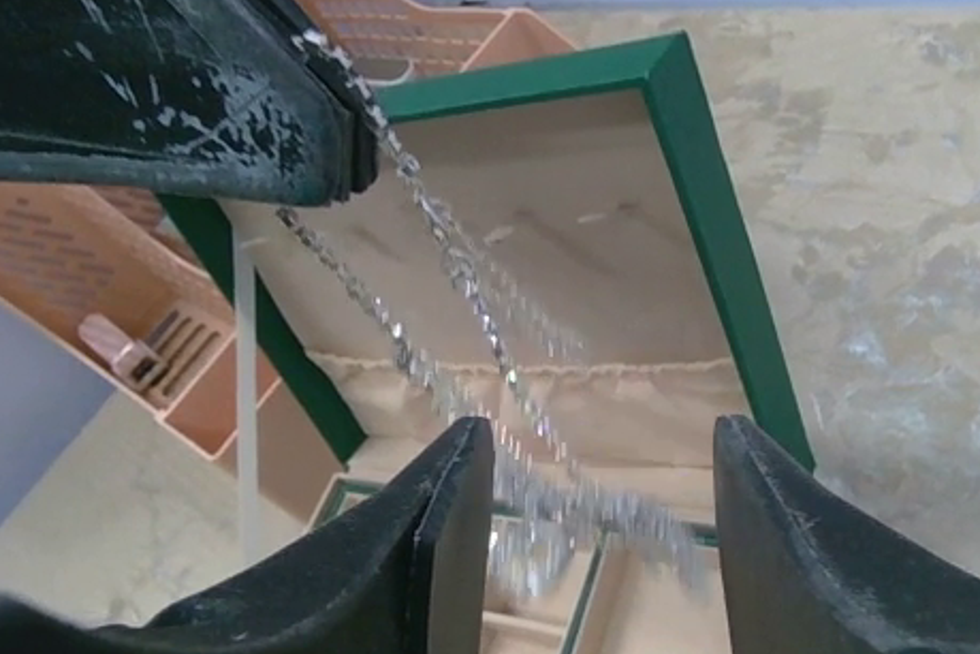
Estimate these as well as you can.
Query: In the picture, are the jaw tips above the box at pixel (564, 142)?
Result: no
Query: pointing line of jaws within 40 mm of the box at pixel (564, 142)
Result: no
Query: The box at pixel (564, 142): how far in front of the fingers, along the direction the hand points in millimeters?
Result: 139 mm
